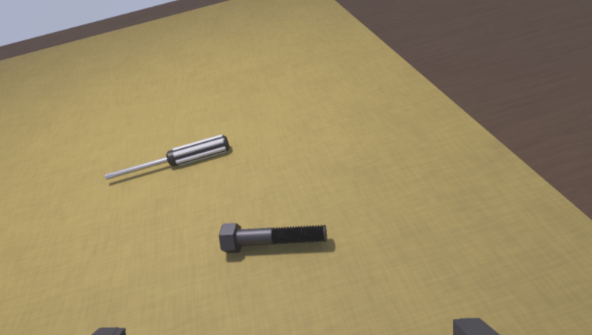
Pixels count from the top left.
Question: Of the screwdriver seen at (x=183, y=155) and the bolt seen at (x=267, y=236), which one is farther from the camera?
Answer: The screwdriver

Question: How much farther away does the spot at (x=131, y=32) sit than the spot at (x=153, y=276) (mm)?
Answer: Approx. 625 millimetres

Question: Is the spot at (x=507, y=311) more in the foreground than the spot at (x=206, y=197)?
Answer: Yes

